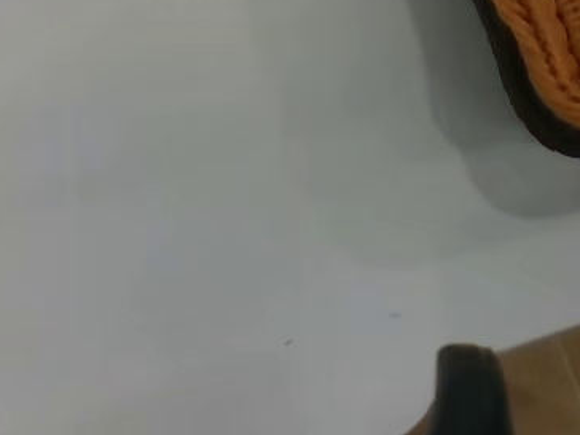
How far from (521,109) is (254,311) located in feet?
0.584

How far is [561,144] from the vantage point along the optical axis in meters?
0.455

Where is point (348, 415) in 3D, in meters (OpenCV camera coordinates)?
(0.031, 0.103, 0.512)

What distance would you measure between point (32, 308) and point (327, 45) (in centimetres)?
22.0

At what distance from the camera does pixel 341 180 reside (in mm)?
547

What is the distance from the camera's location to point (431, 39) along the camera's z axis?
0.569 meters

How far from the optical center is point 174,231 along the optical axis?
541mm

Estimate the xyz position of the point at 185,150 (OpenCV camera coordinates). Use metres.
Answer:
(-0.058, -0.038, 0.553)

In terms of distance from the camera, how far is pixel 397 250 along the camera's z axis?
1.755ft

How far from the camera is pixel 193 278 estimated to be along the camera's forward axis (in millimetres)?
534

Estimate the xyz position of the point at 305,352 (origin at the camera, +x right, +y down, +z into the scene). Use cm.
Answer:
(0.8, 7.2, 52.1)

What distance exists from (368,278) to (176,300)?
4.11 inches

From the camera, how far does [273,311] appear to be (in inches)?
20.78

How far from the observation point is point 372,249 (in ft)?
1.757

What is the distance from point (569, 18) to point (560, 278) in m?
0.141

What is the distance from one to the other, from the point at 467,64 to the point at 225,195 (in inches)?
6.33

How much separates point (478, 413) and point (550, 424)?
129.2cm

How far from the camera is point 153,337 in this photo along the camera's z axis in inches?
20.69
